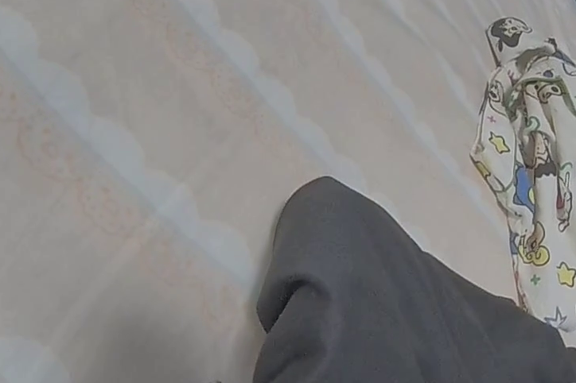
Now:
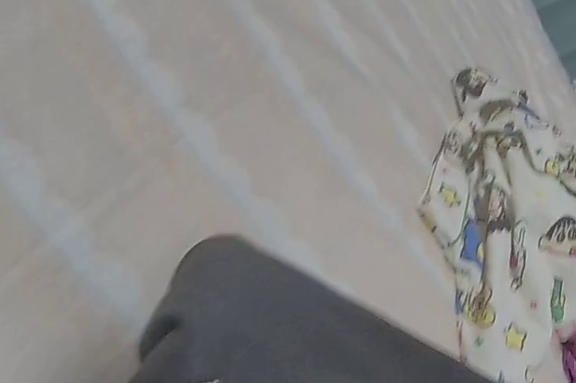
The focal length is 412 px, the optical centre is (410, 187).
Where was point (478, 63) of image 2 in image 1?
[508, 12]
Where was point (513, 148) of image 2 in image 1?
[554, 95]
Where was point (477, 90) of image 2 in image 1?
[513, 40]
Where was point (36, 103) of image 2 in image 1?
[123, 78]
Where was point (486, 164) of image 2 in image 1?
[528, 111]
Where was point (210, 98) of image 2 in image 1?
[283, 62]
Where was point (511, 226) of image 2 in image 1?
[556, 170]
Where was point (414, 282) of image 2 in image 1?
[474, 227]
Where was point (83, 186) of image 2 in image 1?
[181, 156]
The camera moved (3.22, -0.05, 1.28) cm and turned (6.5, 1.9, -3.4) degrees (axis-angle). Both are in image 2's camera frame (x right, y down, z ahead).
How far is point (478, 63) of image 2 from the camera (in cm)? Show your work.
Match in image 1: (508, 12)
Lens distortion: too large to triangulate
Depth by eye ≈ 53.8 cm
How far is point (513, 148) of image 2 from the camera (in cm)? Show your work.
Match in image 1: (554, 95)
Lens distortion: too large to triangulate
Depth by eye ≈ 37.4 cm
